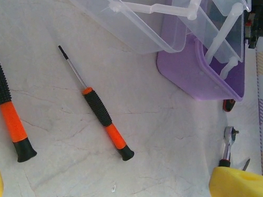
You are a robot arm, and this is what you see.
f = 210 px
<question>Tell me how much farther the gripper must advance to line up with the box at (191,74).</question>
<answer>About 200 millimetres</answer>
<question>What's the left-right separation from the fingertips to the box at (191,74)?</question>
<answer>Right by 119 millimetres</answer>
